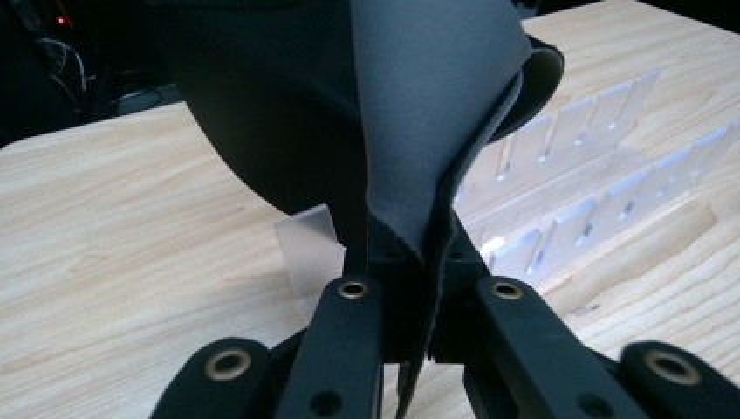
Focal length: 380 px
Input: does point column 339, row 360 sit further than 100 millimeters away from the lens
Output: no
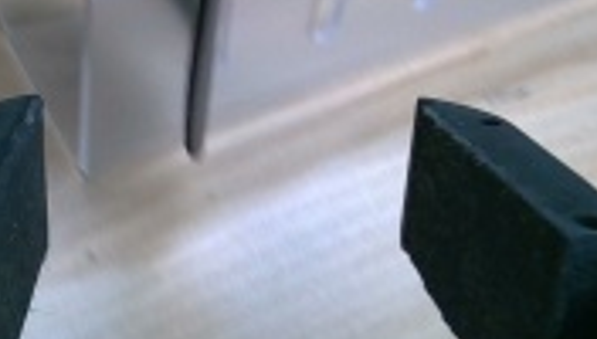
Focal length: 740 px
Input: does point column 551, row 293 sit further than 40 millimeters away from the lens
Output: yes
